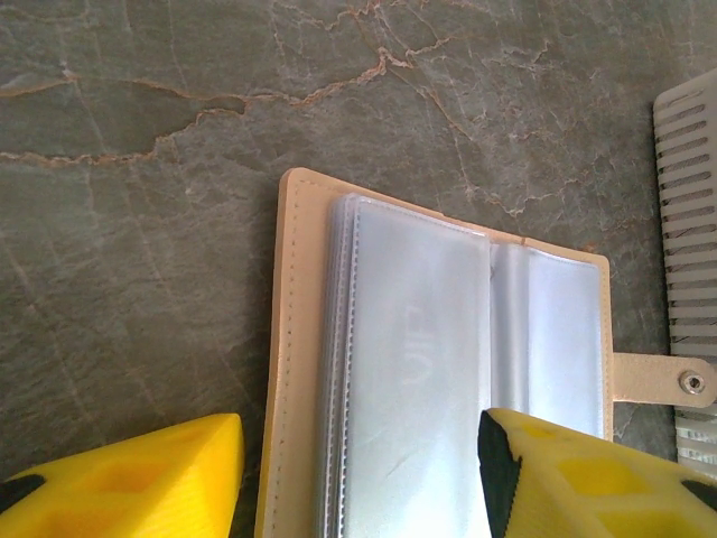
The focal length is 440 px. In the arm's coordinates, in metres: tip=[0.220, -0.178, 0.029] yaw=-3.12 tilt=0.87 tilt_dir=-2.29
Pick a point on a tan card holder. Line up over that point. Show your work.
Tan card holder: at (633, 378)
Spot straight below the gripper: (338, 427)
Error right in the image ≈ 0.163 m
Error up in the image ≈ 0.000 m
Image right, in the arm's axes = (cos(yaw), sin(yaw)) = (cos(-3.12), sin(-3.12)) = (-1.000, -0.022)
Image up, in the arm's axes = (-sin(yaw), cos(yaw)) = (0.022, -1.000)
Move = error right × image right + error up × image up = 0.163 × (-1.000, -0.022) + 0.000 × (0.022, -1.000) = (-0.163, -0.004) m
Target = tip + move = (0.220, -0.178) + (-0.163, -0.004) = (0.057, -0.182) m
Distance to move = √((-0.163)² + (-0.004)²) = 0.163 m
Lined up before the move (within 0.02 m)? 0.163 ≥ 0.02, so no
